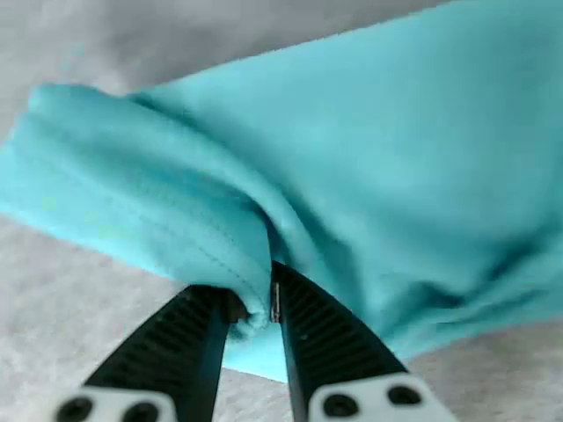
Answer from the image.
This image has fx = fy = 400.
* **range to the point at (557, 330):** 18.4 centimetres
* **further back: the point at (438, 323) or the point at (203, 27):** the point at (438, 323)
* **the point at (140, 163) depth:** 11.9 centimetres
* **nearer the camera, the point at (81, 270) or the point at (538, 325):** the point at (81, 270)
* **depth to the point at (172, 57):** 12.5 centimetres
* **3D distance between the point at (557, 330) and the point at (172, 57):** 20.1 centimetres
